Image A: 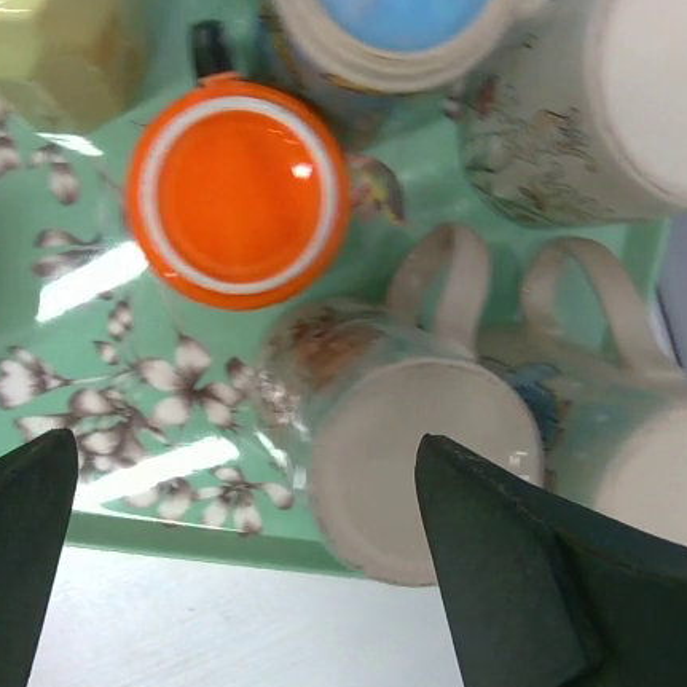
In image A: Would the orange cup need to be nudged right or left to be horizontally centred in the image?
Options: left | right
right
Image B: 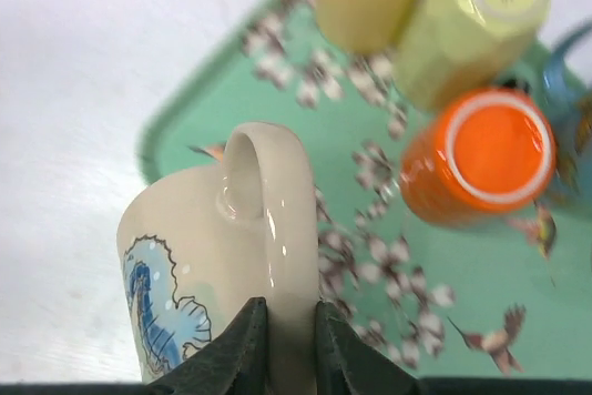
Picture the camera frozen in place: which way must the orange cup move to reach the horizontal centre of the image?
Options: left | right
left
